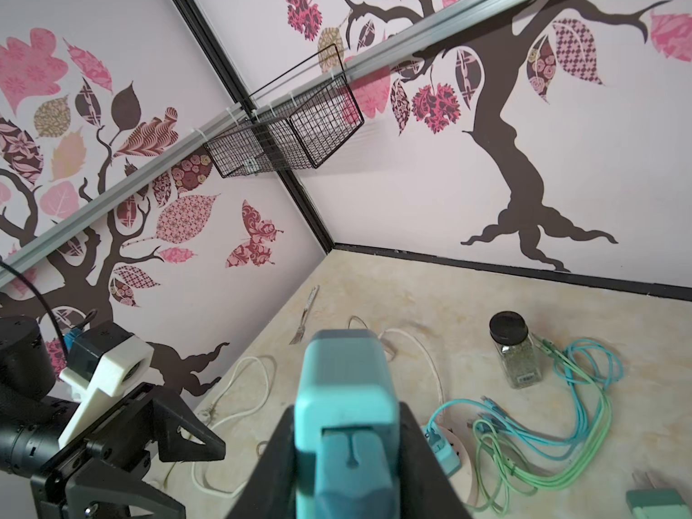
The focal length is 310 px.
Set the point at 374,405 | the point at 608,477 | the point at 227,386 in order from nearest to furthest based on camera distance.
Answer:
1. the point at 374,405
2. the point at 608,477
3. the point at 227,386

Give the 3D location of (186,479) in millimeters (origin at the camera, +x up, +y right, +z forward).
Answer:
(-386, -300, 594)

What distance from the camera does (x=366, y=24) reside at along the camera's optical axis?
0.476 meters

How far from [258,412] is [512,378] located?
47.2 cm

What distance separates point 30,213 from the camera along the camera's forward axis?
0.557m

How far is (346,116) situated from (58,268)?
2.053 ft

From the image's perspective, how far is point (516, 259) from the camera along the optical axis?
1.955 feet

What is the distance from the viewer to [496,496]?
0.366 metres

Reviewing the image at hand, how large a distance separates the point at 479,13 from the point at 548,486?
20.04 inches

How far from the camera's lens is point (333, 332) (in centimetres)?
10.5

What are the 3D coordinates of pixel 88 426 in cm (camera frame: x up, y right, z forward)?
(-12.7, -21.0, 25.6)

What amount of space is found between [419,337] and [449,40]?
456 mm

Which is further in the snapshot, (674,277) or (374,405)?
(674,277)

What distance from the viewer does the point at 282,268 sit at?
0.922 m

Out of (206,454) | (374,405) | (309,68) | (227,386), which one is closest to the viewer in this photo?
(374,405)

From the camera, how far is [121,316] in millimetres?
673

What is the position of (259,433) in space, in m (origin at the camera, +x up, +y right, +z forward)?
(-0.304, -0.163, 0.589)

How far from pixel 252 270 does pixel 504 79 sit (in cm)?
70.8

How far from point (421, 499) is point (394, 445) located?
1.2cm

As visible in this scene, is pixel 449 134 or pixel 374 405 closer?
pixel 374 405

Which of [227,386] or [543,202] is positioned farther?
[227,386]

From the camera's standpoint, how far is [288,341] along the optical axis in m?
0.736

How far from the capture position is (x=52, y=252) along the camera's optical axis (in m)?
0.585
